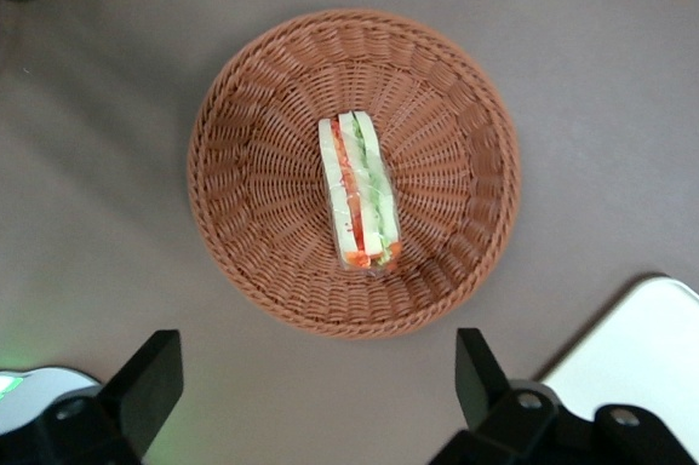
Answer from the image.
Query: What does the round reddish-brown basket measure across (mm)? No need to be exact. Return JSON.
Result: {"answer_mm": 290}
Query: What's the distance from my viewpoint to the round reddish-brown basket (mm)? No need to be exact. Return JSON.
Result: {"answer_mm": 435}
